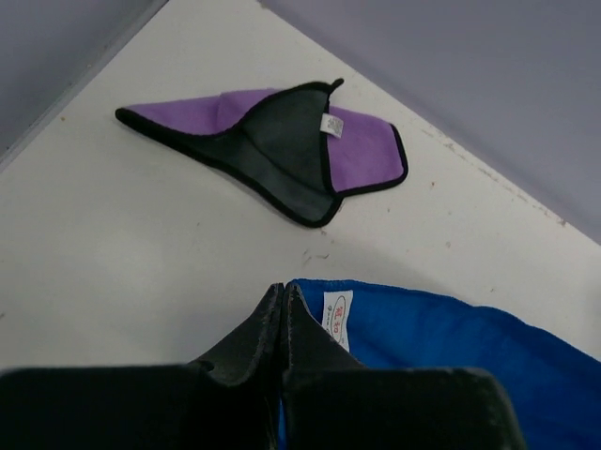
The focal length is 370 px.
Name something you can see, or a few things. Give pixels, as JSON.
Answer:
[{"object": "small white label", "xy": [340, 317]}]

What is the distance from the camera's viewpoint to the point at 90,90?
0.386 m

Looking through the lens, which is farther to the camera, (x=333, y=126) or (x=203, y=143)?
(x=333, y=126)

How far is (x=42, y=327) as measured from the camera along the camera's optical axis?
319 mm

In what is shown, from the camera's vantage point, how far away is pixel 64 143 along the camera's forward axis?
1.193ft

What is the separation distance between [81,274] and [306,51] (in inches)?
15.33

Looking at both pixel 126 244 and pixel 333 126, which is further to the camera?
pixel 333 126

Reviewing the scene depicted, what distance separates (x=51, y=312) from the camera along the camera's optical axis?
0.324 meters

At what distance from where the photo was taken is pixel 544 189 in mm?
570

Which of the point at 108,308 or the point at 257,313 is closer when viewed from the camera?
the point at 257,313

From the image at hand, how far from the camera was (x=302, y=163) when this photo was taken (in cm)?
42.8

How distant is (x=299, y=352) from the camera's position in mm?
80

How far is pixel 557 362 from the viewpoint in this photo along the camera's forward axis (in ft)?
1.087

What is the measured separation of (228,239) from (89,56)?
26.0 cm

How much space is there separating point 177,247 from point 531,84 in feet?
1.485

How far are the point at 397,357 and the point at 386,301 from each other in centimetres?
5.7

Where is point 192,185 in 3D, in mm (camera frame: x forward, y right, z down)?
(396, -124, -47)

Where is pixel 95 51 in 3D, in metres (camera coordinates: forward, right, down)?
(0.411, -0.240, -0.201)
